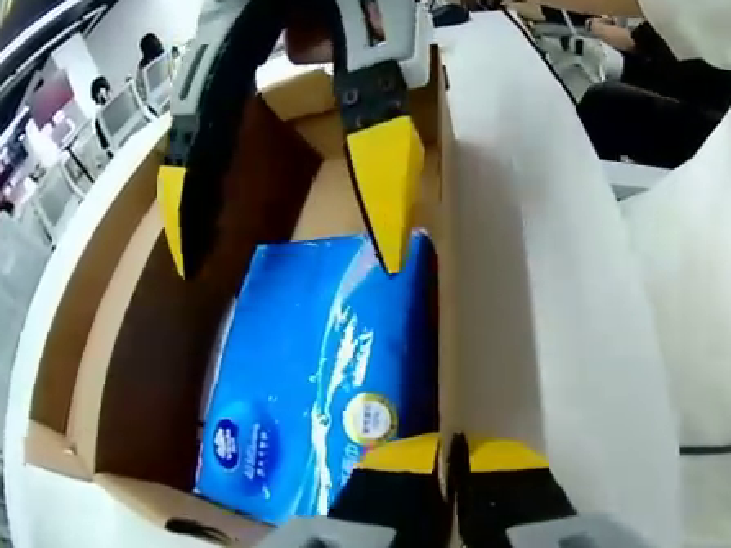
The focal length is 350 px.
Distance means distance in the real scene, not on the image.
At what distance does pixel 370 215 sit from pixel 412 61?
55 mm

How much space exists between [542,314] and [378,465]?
13.4 cm

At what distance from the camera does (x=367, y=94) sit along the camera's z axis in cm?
10.3

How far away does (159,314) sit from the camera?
0.18 m

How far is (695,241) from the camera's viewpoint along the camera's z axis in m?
0.14

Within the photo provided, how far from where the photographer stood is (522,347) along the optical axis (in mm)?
169

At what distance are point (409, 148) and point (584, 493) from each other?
6.65 inches

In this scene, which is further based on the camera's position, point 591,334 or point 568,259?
point 568,259

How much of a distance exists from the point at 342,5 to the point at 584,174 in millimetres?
217

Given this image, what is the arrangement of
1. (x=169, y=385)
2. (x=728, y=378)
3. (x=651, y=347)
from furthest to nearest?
1. (x=169, y=385)
2. (x=651, y=347)
3. (x=728, y=378)

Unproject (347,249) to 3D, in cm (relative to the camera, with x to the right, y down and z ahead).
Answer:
(-0.9, -1.2, 16.7)

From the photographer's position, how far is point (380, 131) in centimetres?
10.2

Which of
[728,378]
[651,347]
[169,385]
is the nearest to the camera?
[728,378]

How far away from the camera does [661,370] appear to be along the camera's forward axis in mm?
129

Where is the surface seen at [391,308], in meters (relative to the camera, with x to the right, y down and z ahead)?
(0.011, 0.014, 0.143)

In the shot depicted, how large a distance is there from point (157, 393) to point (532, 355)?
212 millimetres

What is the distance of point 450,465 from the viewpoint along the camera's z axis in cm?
9.3

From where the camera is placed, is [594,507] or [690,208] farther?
[690,208]

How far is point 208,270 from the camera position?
220 millimetres

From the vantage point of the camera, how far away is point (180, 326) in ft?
0.63

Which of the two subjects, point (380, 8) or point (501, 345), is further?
point (501, 345)

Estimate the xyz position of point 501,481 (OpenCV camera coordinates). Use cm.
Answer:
(3.2, 5.4, 7.2)

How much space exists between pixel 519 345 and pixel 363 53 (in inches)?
6.24
